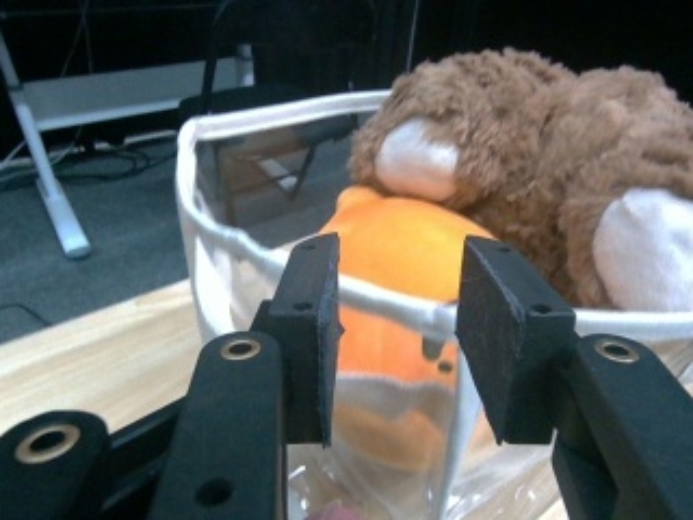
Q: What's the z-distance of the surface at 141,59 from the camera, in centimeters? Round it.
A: roughly 171cm
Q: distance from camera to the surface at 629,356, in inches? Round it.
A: roughly 3in
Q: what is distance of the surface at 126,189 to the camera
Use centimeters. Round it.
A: roughly 172cm
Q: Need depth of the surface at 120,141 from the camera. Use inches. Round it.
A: roughly 78in
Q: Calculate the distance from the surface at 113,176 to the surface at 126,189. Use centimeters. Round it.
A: roughly 12cm
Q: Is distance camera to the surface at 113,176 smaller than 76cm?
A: no
